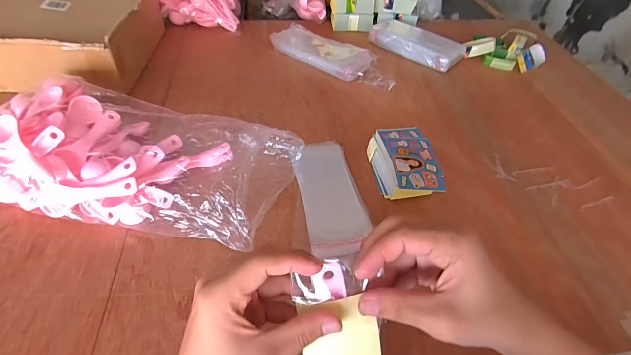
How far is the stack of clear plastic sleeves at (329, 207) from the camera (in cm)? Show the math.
Endpoints: (322, 142), (344, 255)
True size ≈ 15.7 cm
Apparent size = sqrt((344 - 322)^2 + (255 - 142)^2) = 115 px
Focal length ≈ 330 px
Distance from the camera = focal length * true size / apparent size = 330 * 15.7 / 115 = 45.1 cm
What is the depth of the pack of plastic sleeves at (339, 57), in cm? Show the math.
Endpoints: (270, 35), (395, 82)
True size ≈ 27.4 cm
Apparent size = sqrt((395 - 270)^2 + (82 - 35)^2) = 134 px
Distance from the camera = focal length * true size / apparent size = 330 * 27.4 / 134 = 67.5 cm
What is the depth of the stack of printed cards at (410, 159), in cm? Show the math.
Endpoints: (369, 162), (438, 162)
True size ≈ 9.6 cm
Apparent size = 438 - 369 = 69 px
Distance from the camera = focal length * true size / apparent size = 330 * 9.6 / 69 = 45.9 cm
